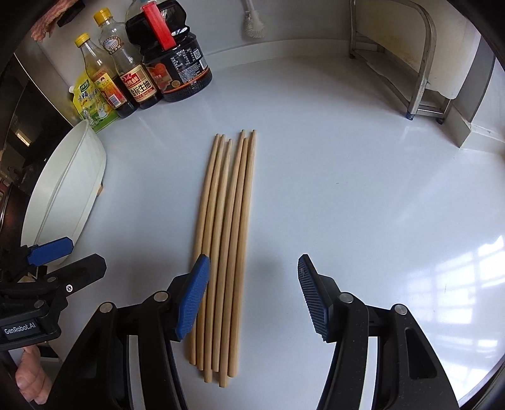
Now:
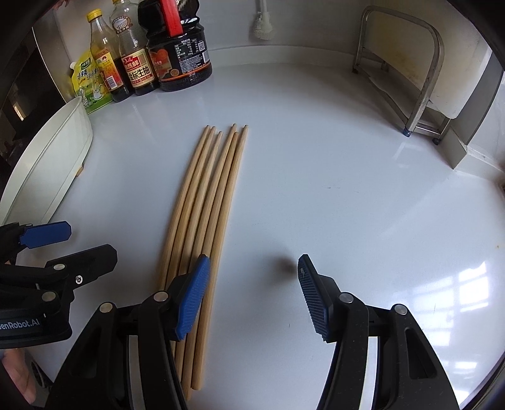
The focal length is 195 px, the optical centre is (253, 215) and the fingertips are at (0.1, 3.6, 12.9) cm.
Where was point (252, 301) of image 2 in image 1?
[275, 294]
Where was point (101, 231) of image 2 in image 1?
[127, 244]
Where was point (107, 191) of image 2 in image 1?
[130, 206]
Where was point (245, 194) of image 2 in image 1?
[261, 197]
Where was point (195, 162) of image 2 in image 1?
[211, 172]
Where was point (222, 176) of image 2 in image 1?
[238, 182]
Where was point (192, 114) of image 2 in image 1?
[201, 122]
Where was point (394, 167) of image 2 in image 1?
[400, 153]
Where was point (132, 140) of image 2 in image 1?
[146, 155]
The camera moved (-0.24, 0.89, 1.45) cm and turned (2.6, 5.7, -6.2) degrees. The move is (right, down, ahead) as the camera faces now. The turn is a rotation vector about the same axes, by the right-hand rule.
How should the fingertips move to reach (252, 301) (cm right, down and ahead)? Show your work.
In image 1: (275, 294)
Lens distortion: small
Without the rotation = (275, 294) rotated by (-2.6, -5.7, 6.2) degrees = (247, 305)
Shift in x = 247 - 252 = -5 px, too small to triangulate
Depth ≈ 11.8 cm
Right of the camera ≈ -0.1 cm
Down from the camera ≈ 5.6 cm
Offset = (right, down, depth) - fingertips = (-0.1, 5.6, 11.8) - (0.1, 3.6, 12.9) = (-0.2, 2.0, -1.1) cm
Between the fingers? maybe
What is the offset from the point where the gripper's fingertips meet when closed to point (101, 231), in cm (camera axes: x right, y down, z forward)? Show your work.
In image 1: (127, 244)
Lens distortion: too large to triangulate
Depth ≈ 14.9 cm
Right of the camera ≈ -15.1 cm
Down from the camera ≈ 1.6 cm
Offset = (right, down, depth) - fingertips = (-15.1, 1.6, 14.9) - (0.1, 3.6, 12.9) = (-15.2, -2.0, 2.0) cm
Between the fingers? no
